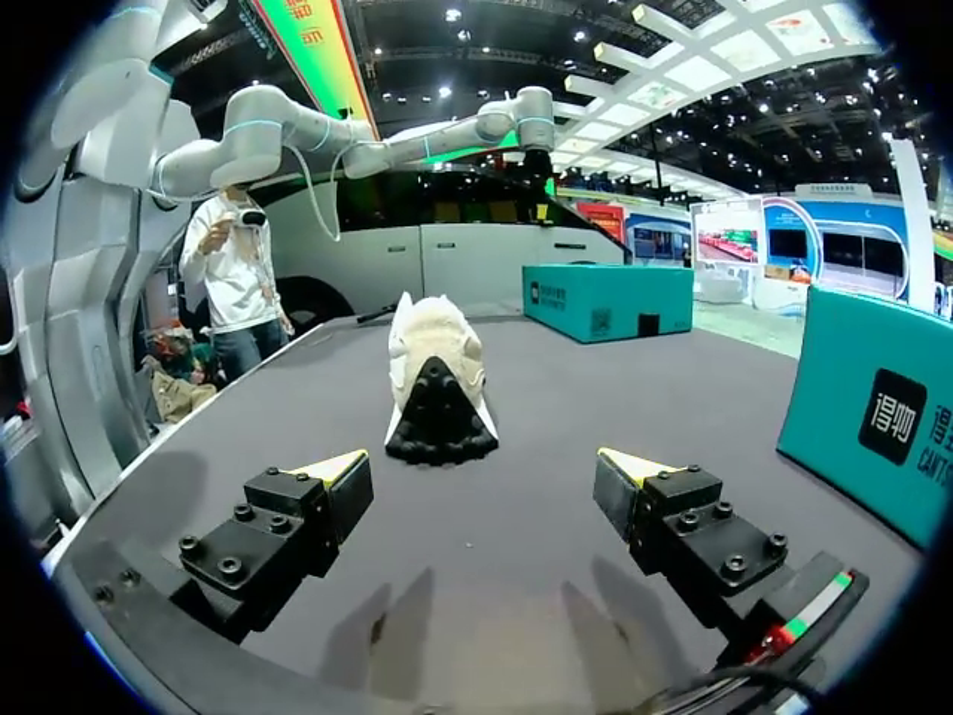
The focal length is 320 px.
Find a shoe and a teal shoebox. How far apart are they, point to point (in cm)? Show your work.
Shoe: at (441, 423), depth ≈ 22.6 cm
Teal shoebox: at (597, 304), depth ≈ 54.1 cm
Difference across the image ≈ 26.9 cm
Depth difference = 54.1 - 22.6 = 31.5 cm
Distance = √(difference across the image² + depth difference²) = √(26.9² + 31.5²) = 41.4 cm
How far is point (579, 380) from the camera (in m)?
0.385
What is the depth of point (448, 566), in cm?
13.5
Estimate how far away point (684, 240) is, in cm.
576.3
